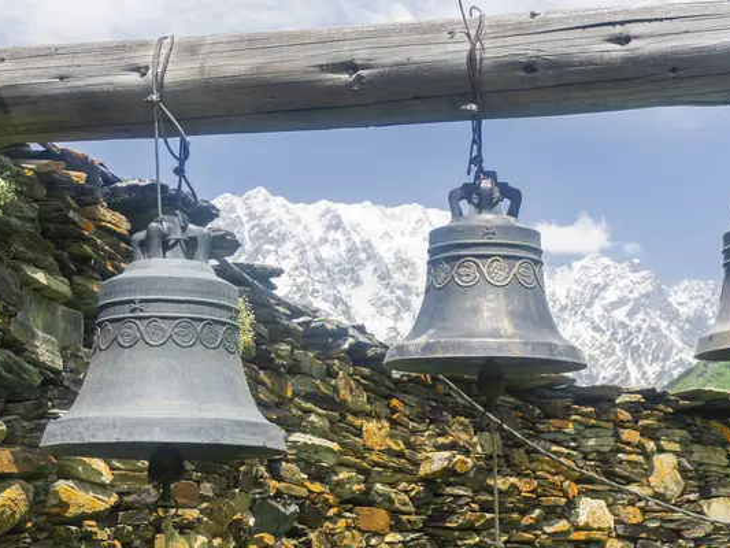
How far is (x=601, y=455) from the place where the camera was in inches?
317

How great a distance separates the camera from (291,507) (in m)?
6.02

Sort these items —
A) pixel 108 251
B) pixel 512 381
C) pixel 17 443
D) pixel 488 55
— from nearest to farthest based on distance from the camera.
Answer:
1. pixel 488 55
2. pixel 17 443
3. pixel 108 251
4. pixel 512 381

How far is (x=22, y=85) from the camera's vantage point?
3.65m

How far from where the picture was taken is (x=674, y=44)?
3334 mm

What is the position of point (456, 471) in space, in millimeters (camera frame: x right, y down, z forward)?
(561, 1210, 7227)

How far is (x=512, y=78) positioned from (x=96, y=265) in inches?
85.0

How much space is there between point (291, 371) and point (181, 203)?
3166 millimetres

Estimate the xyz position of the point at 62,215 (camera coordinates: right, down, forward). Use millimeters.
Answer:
(-1181, -227, 4590)

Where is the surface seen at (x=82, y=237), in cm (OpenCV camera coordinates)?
(-113, -15, 473)

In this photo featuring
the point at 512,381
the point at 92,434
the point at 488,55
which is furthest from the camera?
the point at 512,381

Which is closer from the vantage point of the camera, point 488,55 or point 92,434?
point 92,434

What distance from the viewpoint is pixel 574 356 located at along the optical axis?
10.4 ft

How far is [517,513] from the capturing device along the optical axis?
7631 mm

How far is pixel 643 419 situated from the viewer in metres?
8.23

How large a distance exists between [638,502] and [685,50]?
5.32 metres

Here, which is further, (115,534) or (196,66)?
(115,534)

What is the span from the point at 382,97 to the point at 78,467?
6.17 ft

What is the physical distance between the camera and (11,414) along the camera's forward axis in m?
4.06

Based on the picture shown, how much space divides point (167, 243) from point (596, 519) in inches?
220

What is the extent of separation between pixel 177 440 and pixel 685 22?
1.85m

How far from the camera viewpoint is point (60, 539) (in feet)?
13.9

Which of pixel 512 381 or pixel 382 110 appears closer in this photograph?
pixel 382 110
